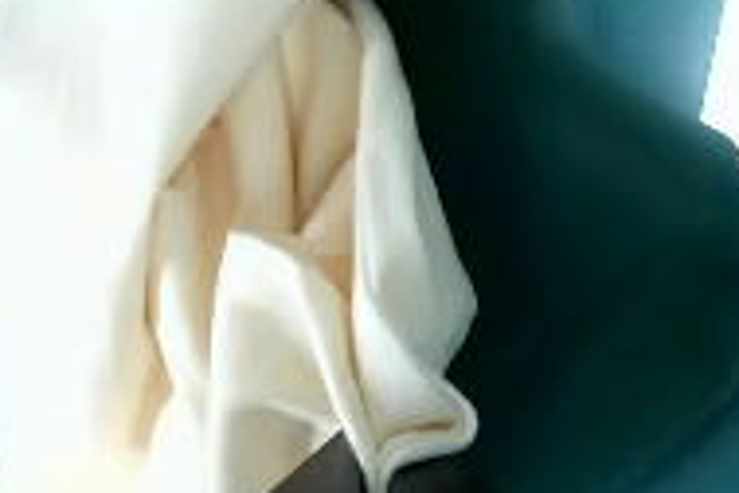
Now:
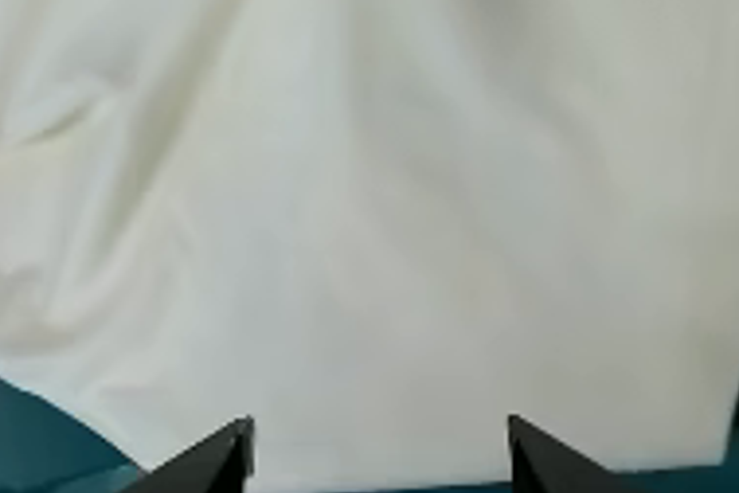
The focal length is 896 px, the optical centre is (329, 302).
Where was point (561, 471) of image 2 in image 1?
on the gripper
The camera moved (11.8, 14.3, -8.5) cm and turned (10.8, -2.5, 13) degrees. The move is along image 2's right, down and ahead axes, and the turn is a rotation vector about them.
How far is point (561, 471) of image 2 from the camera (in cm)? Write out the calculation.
Match in image 1: it moves with the camera, so can't triangulate
Depth by eye ≈ 14.0 cm
